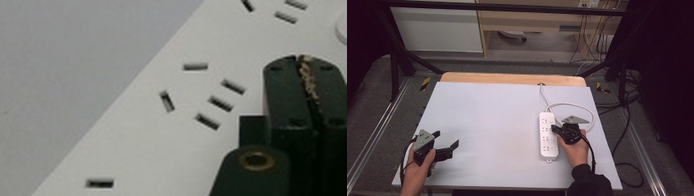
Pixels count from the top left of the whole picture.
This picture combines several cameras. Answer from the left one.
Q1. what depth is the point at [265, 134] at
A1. approx. 8.6 centimeters

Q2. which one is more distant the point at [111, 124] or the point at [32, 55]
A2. the point at [32, 55]

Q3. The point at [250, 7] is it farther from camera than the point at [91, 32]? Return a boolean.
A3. false

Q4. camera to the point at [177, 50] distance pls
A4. approx. 13.4 centimeters

